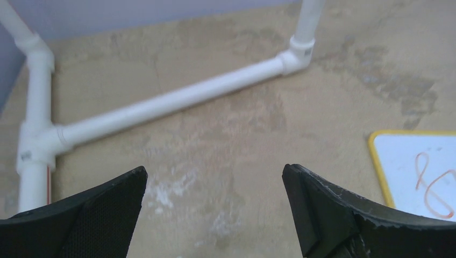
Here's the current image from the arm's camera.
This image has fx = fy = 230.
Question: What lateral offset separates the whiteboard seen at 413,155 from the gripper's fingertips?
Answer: I'd say 21.9 cm right.

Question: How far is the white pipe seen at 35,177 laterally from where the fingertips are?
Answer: 20.0 cm left, more or less.

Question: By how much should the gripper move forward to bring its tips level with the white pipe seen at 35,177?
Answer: 4.5 cm from the fingertips.

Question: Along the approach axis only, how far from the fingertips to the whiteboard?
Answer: Roughly 7.3 cm.

